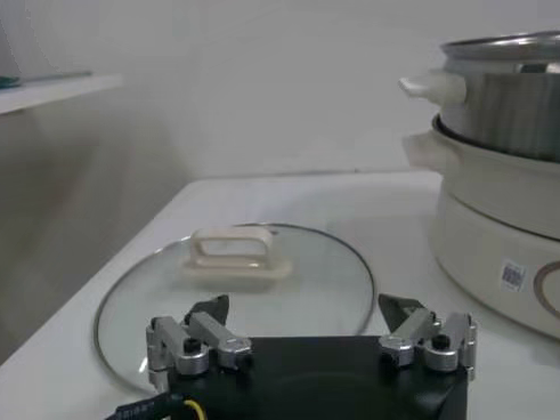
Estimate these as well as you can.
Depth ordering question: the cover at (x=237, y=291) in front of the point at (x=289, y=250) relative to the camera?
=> yes
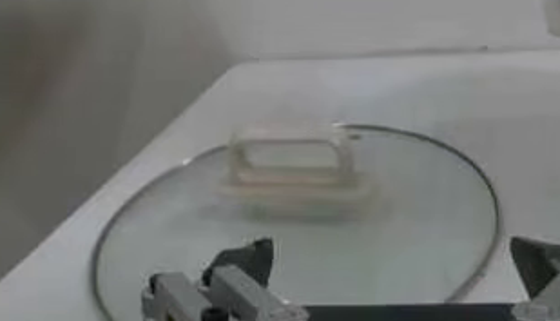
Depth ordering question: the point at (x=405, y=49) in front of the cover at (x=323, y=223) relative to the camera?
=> no
